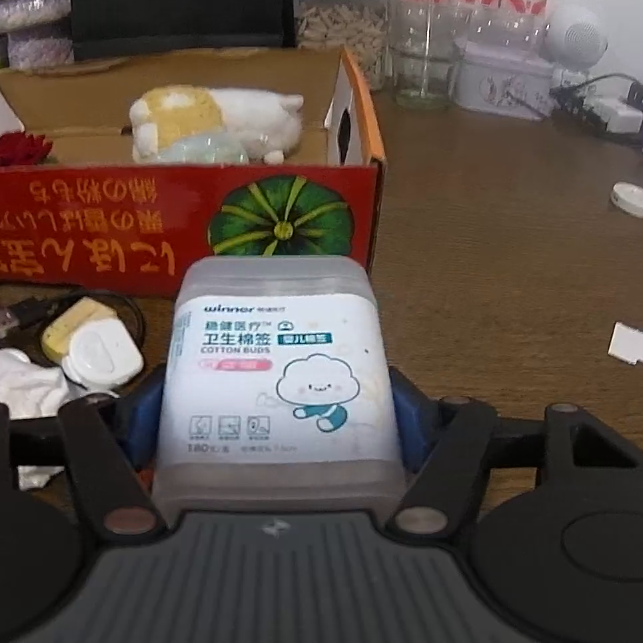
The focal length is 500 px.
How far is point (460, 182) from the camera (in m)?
0.34
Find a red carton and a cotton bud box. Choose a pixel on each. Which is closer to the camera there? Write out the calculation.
Red carton: pixel (98, 230), depth ≈ 20.8 cm
Cotton bud box: pixel (278, 370), depth ≈ 10.4 cm
Depths: 10.4 < 20.8
Closer to the camera: cotton bud box
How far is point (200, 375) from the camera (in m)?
0.10
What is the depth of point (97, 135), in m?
0.42
